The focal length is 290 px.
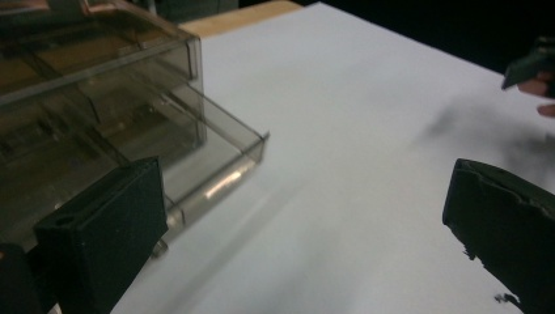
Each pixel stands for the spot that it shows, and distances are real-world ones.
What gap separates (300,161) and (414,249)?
0.121m

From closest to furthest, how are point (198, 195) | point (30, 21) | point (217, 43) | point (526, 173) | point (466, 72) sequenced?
point (198, 195), point (30, 21), point (526, 173), point (217, 43), point (466, 72)

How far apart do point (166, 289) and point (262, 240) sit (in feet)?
0.234

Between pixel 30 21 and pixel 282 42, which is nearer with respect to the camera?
pixel 30 21

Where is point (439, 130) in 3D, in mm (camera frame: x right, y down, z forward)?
(195, -33, 341)

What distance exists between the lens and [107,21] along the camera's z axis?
0.789 ft

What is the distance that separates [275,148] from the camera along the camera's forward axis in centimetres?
28.2

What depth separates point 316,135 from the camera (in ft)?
0.997

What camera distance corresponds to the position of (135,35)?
225 millimetres

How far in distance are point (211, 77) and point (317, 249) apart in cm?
24.5

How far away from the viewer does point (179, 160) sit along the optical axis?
9.95 inches

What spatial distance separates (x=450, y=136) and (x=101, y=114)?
1.155ft

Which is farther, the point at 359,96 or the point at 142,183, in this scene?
the point at 359,96

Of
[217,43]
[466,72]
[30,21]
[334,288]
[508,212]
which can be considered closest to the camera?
[508,212]

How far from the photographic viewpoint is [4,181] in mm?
148

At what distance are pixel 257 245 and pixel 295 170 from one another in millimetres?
83

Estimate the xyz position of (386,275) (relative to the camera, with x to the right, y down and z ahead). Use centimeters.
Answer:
(8.0, 8.6, 20.7)

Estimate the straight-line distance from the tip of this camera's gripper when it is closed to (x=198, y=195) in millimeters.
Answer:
78

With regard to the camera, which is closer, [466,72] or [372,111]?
[372,111]

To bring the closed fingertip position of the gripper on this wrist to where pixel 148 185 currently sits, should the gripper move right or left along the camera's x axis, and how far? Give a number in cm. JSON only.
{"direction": "left", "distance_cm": 4.4}

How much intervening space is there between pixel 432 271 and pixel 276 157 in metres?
0.158

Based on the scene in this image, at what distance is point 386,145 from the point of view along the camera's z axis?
1.010 ft

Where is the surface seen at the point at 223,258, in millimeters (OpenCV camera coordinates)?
(-38, 71, 200)

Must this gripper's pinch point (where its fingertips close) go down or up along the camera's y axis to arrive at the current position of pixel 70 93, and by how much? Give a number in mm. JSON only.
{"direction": "up", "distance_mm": 41}

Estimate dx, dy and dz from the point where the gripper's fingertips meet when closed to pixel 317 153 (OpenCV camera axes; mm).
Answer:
(30, -11, 172)

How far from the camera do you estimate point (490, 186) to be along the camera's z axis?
0.228 feet

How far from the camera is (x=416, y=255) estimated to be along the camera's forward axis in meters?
0.221
